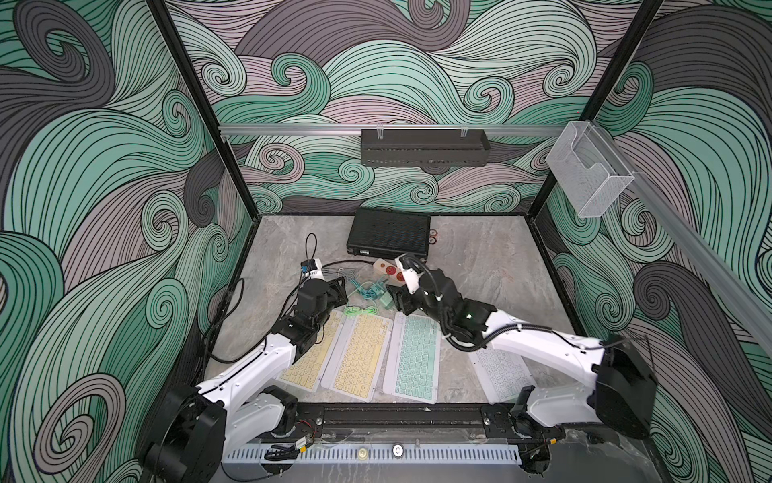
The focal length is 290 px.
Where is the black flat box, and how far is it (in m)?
(407, 231), 1.132 m
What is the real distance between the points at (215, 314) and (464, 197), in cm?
103.2
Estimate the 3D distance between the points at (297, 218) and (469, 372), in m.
0.856
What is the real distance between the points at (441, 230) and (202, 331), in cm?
91.2
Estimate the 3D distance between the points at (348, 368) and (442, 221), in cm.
68.1
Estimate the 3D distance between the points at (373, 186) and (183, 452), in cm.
96.0
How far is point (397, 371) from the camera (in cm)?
83.1
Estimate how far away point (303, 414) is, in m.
0.757
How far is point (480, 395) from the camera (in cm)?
79.2
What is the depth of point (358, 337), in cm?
89.2
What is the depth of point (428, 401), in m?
0.781
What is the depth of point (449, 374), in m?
0.833
